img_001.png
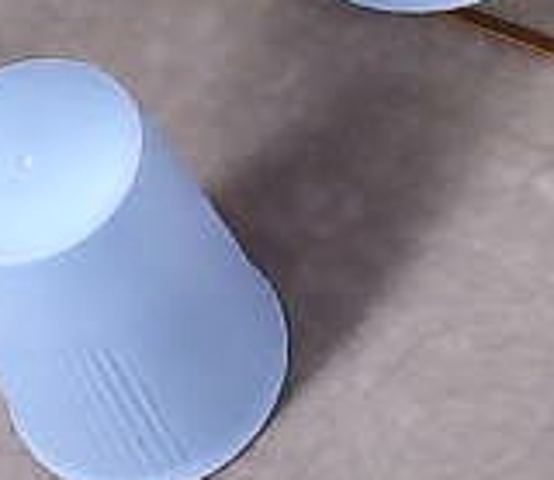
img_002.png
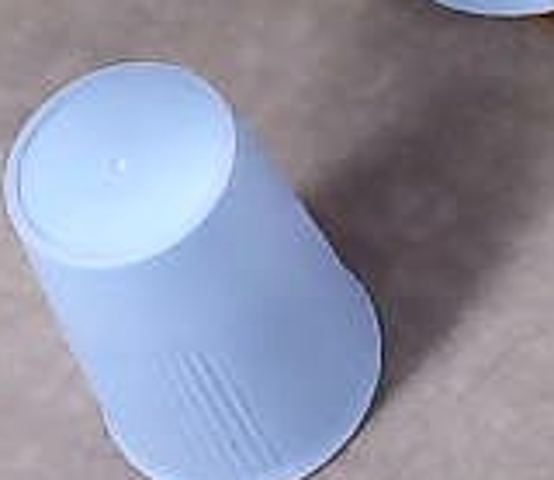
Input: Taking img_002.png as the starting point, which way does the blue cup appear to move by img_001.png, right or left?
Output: left
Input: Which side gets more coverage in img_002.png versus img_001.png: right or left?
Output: left
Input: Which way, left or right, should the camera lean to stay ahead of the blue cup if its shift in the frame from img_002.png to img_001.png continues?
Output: left
